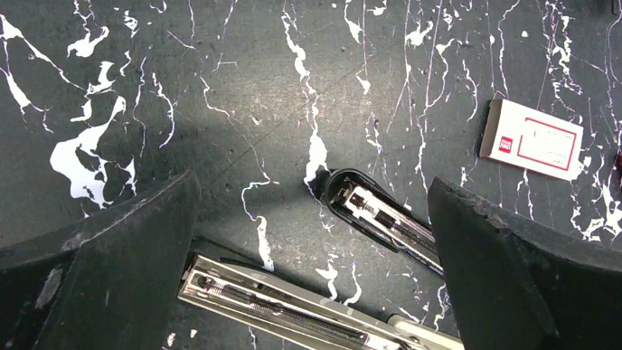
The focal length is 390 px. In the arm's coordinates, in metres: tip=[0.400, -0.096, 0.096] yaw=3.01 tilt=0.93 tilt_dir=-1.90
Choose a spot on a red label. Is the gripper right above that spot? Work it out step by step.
Red label: pixel (505, 142)
Where the gripper would land: (276, 170)
Gap right in the image: about 0.145 m
Gap up in the image: about 0.017 m
Image right, in the arm's axes = (cos(yaw), sin(yaw)) = (cos(3.01), sin(3.01)) = (-0.991, 0.131)
Image up, in the arm's axes = (-sin(yaw), cos(yaw)) = (-0.131, -0.991)
Move = gap right * image right + gap up * image up = 0.145 * (-0.991, 0.131) + 0.017 * (-0.131, -0.991) = (-0.146, 0.002) m
New position = tip + move = (0.400, -0.096) + (-0.146, 0.002) = (0.254, -0.094) m
Distance to move = sqrt((-0.146)^2 + 0.002^2) = 0.146 m
Lined up (within 0.02 m)? 0.146 >= 0.02, so no
